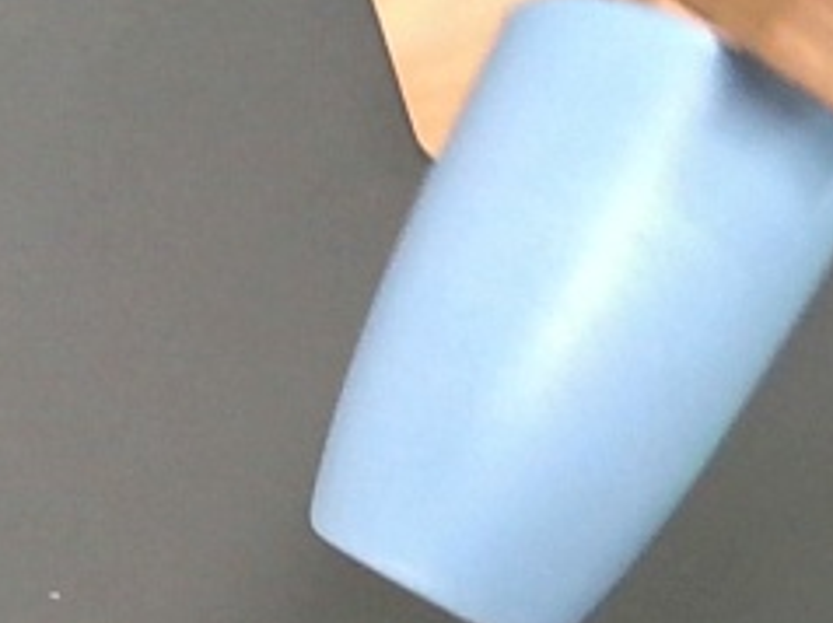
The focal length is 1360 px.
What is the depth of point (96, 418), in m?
0.608
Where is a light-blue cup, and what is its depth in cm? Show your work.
Pixel: (631, 218)
Opposite edges: (421, 591), (723, 47)
Size in pixels = √((723 − 421)² + (591 − 47)²) = 622 px
Physical size ≈ 10.5 cm
Distance from the camera = focal length × physical size ÷ size in pixels = 1360 × 10.5 ÷ 622 = 23.0 cm
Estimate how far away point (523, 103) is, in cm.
23.9
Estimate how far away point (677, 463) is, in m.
0.237
